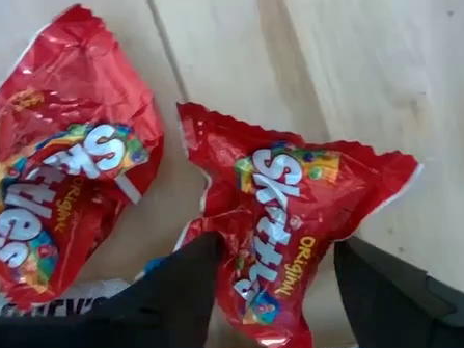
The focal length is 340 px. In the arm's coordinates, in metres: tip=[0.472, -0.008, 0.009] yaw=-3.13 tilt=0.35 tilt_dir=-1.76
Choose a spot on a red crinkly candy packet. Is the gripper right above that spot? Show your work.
Red crinkly candy packet: pixel (29, 186)
Spot straight below the gripper: (277, 246)
Error right in the picture: about -0.073 m
Error up in the picture: about 0.020 m
Picture right, in the arm's axes = (cos(yaw), sin(yaw)) = (cos(-3.13), sin(-3.13)) = (-1.000, -0.012)
Picture up, in the arm's axes = (-sin(yaw), cos(yaw)) = (0.012, -1.000)
Move = error right * picture right + error up * picture up = -0.073 * (-1.000, -0.012) + 0.020 * (0.012, -1.000) = (0.073, -0.019) m
New position = tip + move = (0.472, -0.008) + (0.073, -0.019) = (0.545, -0.027) m
Distance to move = sqrt(0.073^2 + (-0.019)^2) = 0.075 m
Lined up (within 0.02 m)? 0.075 >= 0.02, so no
